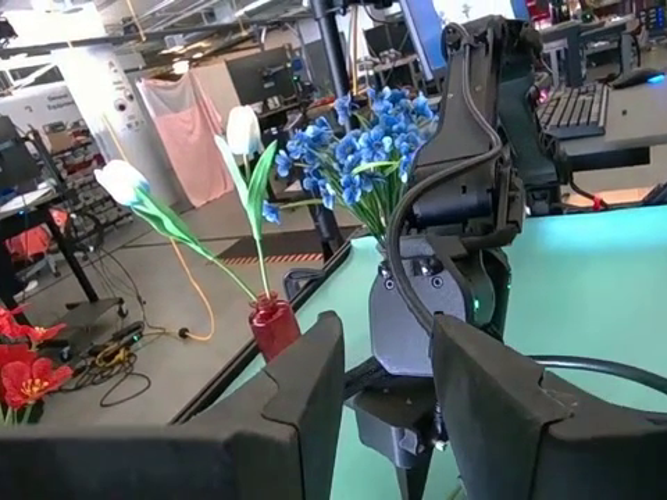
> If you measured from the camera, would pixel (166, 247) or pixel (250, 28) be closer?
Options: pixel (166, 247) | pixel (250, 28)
pixel (166, 247)
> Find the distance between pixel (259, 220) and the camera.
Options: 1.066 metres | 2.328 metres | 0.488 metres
0.488 metres
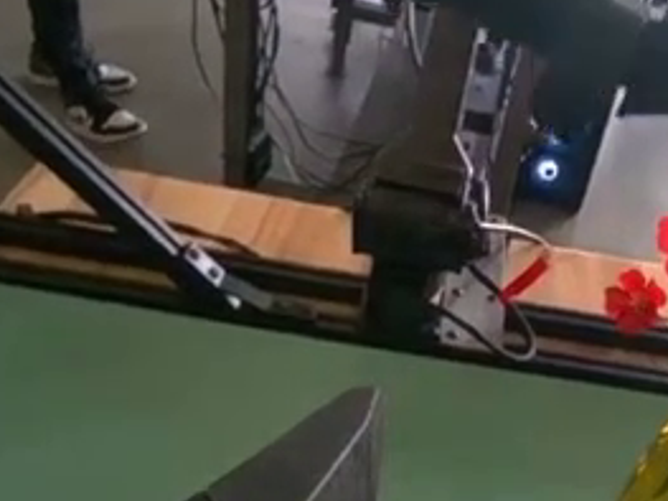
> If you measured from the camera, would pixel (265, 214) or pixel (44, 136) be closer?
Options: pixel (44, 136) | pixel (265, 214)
pixel (44, 136)
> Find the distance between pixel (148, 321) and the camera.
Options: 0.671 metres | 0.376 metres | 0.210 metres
0.671 metres
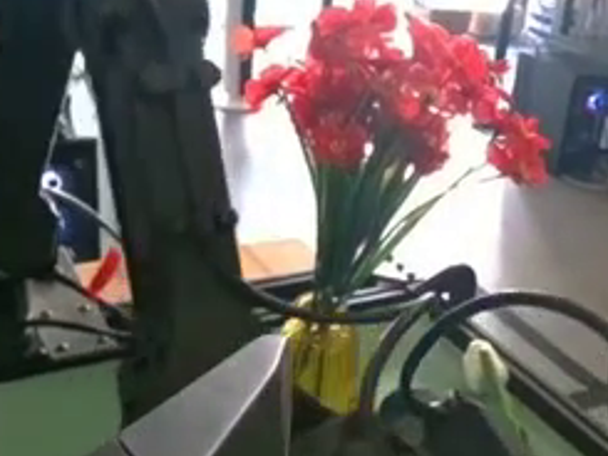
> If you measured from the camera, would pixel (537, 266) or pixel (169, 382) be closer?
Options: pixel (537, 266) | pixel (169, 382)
pixel (169, 382)
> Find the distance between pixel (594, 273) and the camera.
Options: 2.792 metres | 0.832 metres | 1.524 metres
2.792 metres
